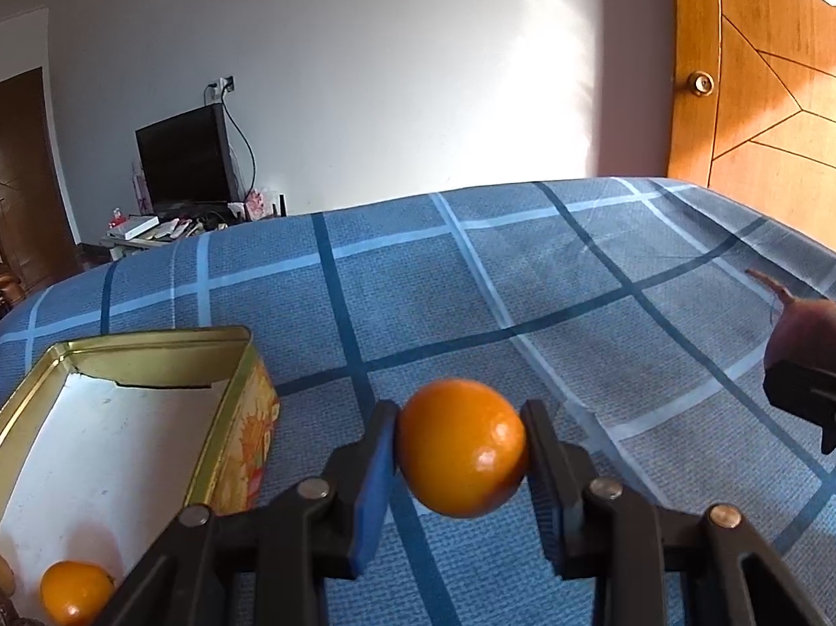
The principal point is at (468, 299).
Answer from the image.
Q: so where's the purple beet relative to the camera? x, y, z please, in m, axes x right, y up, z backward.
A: (0.127, -0.011, -0.109)
